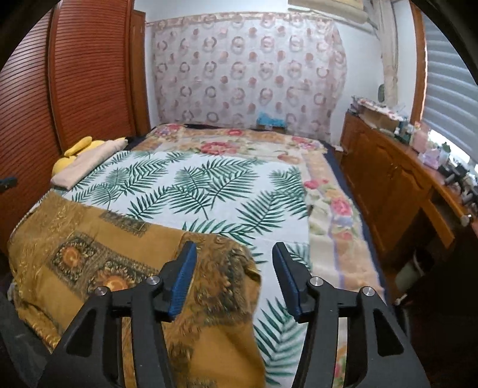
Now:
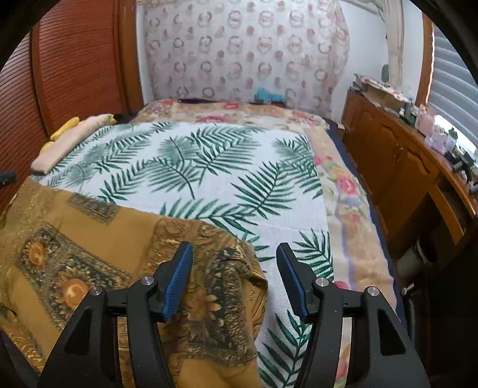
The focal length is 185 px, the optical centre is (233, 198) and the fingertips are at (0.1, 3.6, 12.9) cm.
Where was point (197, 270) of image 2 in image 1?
[214, 264]
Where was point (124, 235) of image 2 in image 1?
[156, 244]
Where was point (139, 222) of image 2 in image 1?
[168, 235]
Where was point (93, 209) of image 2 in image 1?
[126, 224]
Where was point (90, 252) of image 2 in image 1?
[127, 256]
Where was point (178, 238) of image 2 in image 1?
[199, 245]
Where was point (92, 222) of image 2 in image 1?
[126, 234]
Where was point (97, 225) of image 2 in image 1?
[131, 237]
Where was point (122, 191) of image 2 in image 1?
[148, 211]
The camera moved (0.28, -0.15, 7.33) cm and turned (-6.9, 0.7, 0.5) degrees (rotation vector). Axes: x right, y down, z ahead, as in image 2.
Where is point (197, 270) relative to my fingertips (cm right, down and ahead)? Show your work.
Match in image 1: (214, 264)
Lens distortion: small
With the camera's turn undone = (214, 264) rotated by (6.9, -0.7, -0.5) degrees = (213, 240)
Shift in y = 240 - 270 = -30 px
Pixels from centre = 240 - 198 = 42 px
Depth = (focal length * move down - pixels from centre * move ahead) / shift = (185 * (-0.15) - 42 * 7.33) / (-30) = (-27.75 - 307.86) / (-30) = -335.61 / (-30) = 11.2 cm
Right of the camera ≈ -2.4 cm
Down from the camera ≈ 4.7 cm
Offset = (right, down, depth) - fingertips = (-2.4, 4.7, 11.2) - (0.1, 3.6, 12.9) = (-2.5, 1.1, -1.7) cm
Between the fingers? maybe
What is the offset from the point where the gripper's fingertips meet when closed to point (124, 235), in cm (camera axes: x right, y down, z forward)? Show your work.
Match in image 1: (156, 244)
Lens distortion: too large to triangulate
Depth by eye ≈ 15.6 cm
Right of the camera ≈ -10.7 cm
Down from the camera ≈ 3.7 cm
Offset = (right, down, depth) - fingertips = (-10.7, 3.7, 15.6) - (0.1, 3.6, 12.9) = (-10.8, 0.1, 2.7) cm
Between the fingers? no
